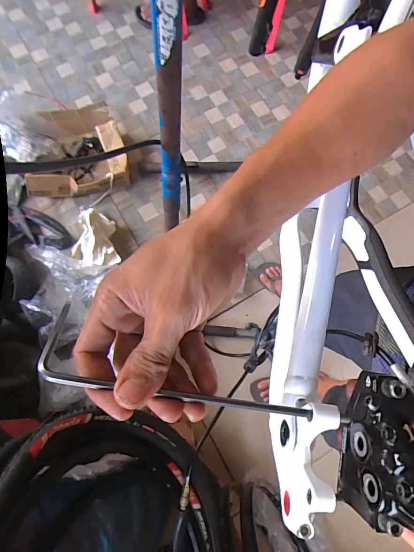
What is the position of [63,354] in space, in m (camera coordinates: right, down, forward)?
(-0.489, 0.268, 1.170)

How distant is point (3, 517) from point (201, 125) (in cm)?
141.4

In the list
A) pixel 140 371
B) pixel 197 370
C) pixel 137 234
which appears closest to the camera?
pixel 140 371

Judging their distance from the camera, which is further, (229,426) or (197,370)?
(229,426)

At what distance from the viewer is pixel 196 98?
4.918ft

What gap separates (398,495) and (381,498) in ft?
0.034

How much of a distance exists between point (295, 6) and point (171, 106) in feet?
5.225

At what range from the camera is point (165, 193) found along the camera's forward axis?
821 mm

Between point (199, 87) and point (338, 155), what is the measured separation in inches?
57.55

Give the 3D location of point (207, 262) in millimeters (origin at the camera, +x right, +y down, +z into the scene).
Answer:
(0, -8, 207)

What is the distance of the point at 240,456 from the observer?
118.3 centimetres

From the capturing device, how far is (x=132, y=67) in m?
1.535

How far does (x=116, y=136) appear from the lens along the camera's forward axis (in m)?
1.335

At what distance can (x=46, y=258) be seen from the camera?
1.216 m

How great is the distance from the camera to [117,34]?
1.602 meters

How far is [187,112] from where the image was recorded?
58.05 inches

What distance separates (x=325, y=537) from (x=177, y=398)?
122.0cm

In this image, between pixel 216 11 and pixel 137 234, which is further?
pixel 216 11

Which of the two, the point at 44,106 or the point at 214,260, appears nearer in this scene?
the point at 214,260

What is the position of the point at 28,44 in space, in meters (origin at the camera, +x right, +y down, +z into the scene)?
(-0.816, -1.059, 1.570)

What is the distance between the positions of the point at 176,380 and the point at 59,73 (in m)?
1.768

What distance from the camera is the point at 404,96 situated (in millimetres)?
258

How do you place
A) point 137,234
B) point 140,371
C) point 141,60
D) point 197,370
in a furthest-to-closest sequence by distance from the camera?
point 141,60
point 137,234
point 197,370
point 140,371
